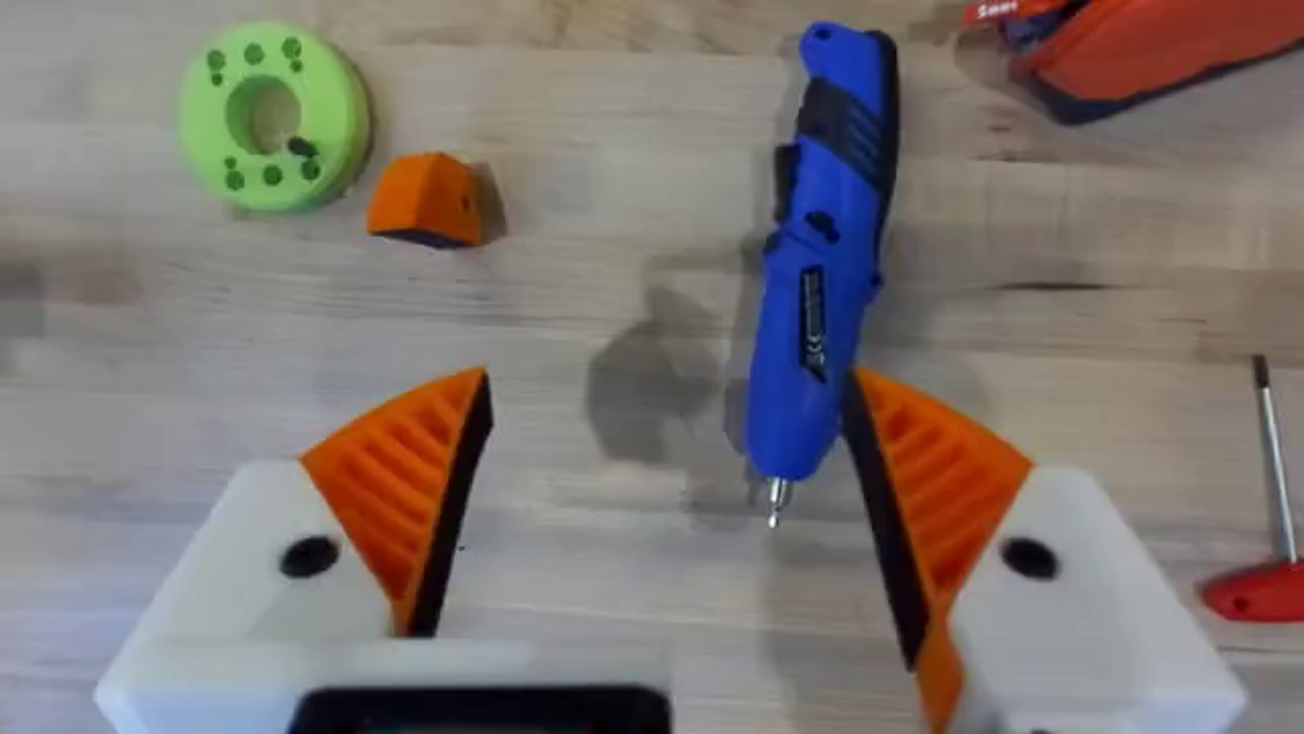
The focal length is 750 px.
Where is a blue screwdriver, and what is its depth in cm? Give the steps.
Pixel: (836, 170)
Edge pixels: (764, 270), (879, 285)
Apparent size = sqrt((879 - 764)**2 + (285 - 270)**2) = 116 px
Actual size ~ 5.2 cm
Distance = focal length * actual size / apparent size = 750 * 5.2 / 116 = 33.6 cm
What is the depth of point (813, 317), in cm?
32.4
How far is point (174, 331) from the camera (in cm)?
38.7
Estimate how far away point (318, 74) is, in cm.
35.1
